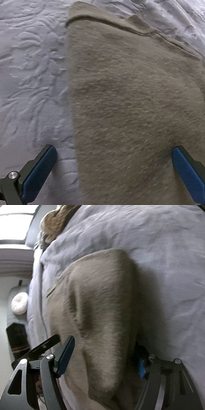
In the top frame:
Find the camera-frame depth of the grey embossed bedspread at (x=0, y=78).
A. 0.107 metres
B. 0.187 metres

A

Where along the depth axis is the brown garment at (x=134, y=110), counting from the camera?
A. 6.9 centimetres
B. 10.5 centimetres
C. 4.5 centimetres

B

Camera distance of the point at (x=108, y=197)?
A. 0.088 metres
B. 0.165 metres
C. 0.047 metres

A

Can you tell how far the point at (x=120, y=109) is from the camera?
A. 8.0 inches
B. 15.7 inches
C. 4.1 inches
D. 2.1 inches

C

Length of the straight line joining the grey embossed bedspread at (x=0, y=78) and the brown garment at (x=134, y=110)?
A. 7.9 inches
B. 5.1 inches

B

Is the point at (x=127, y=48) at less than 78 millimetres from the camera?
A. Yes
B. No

B

